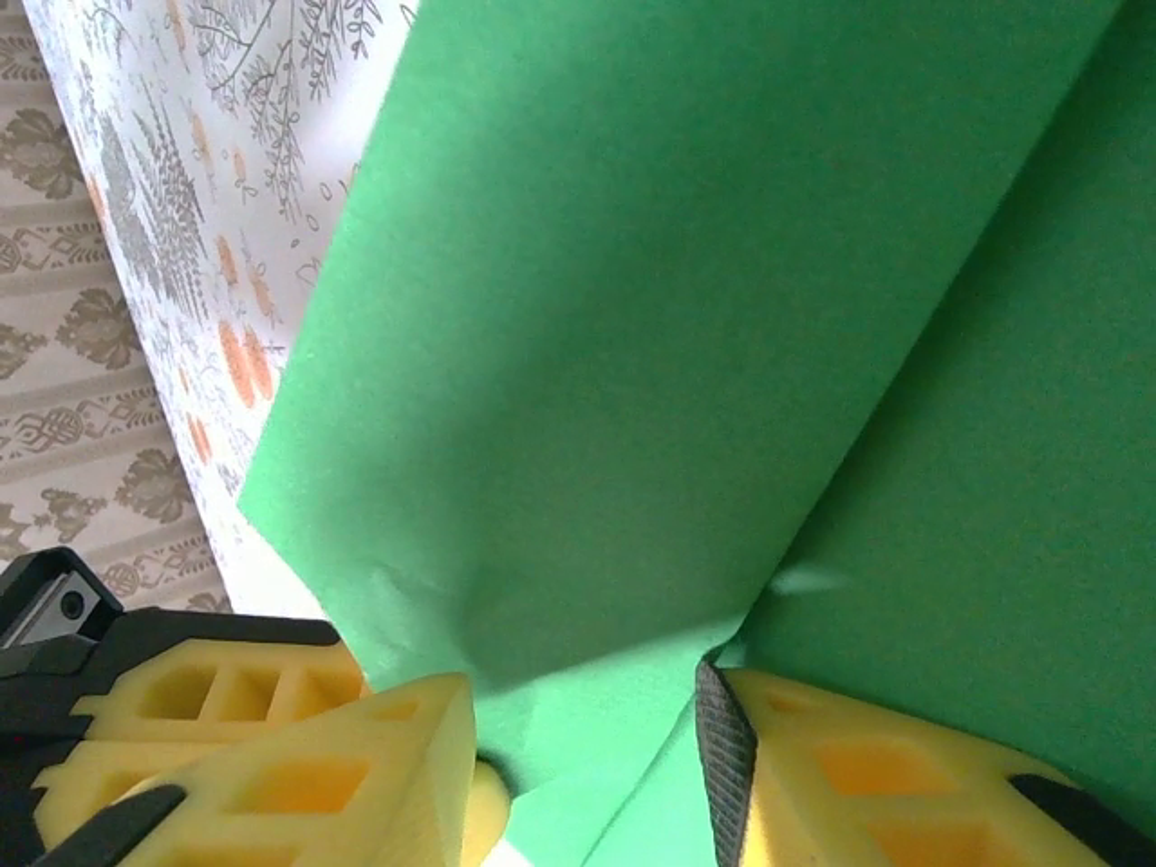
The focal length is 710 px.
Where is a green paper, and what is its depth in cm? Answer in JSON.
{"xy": [647, 248], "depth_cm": 6.7}
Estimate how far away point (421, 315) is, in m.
0.074
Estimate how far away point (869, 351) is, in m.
0.067
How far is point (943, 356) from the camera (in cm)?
6.3
